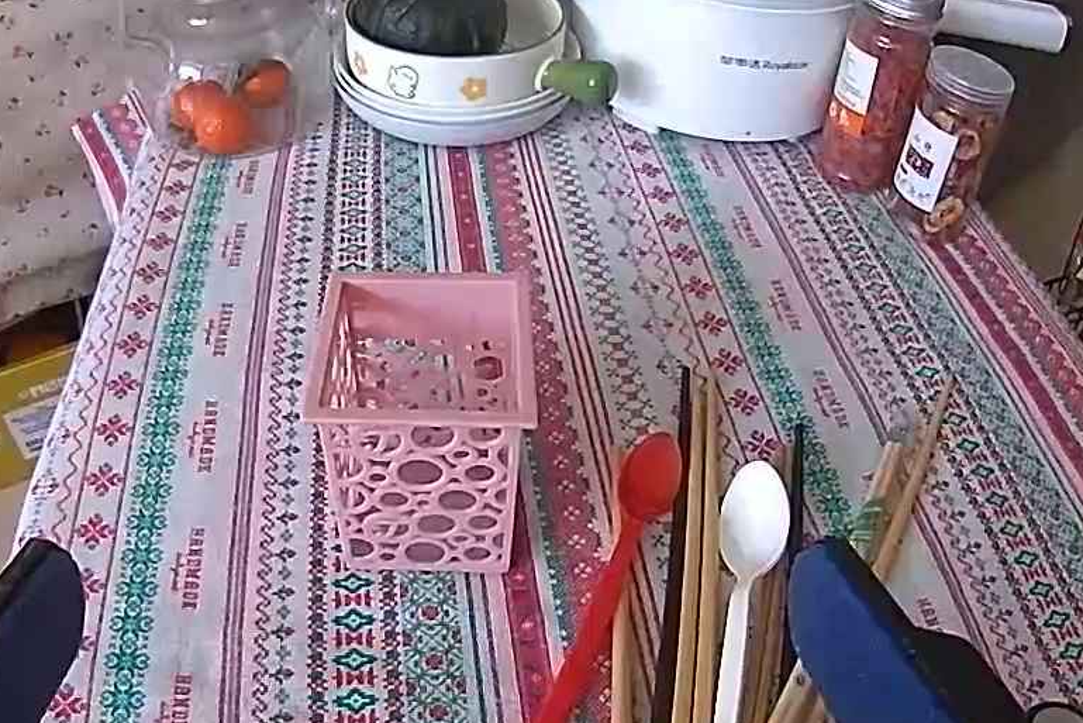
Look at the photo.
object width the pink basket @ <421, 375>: 2.9 inches.
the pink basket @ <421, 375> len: 4.6 inches.
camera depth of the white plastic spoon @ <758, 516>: 13.6 inches.
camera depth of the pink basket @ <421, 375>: 14.3 inches.
